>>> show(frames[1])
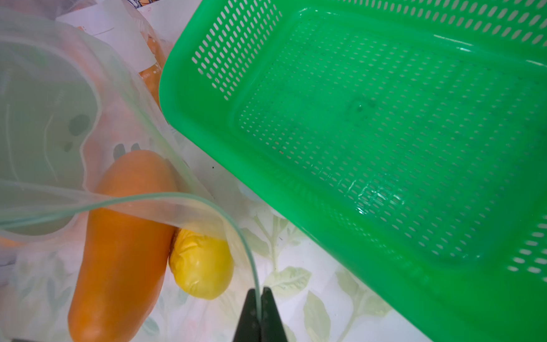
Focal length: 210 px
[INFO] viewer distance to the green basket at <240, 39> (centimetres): 26.4
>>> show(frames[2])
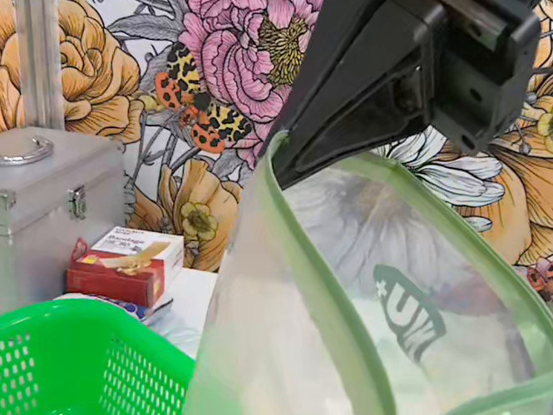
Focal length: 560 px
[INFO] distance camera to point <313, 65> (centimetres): 23.0
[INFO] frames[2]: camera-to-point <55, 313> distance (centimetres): 54.2
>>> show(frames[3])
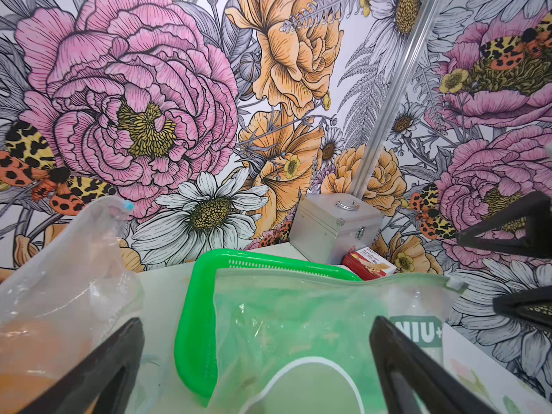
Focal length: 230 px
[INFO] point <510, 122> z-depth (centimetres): 60.1
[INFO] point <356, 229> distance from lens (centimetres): 71.6
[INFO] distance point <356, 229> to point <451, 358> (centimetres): 33.8
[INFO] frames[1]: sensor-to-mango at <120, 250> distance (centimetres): 13.2
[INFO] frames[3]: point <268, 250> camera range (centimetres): 71.5
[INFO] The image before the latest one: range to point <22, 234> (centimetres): 64.8
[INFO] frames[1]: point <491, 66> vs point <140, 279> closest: point <140, 279>
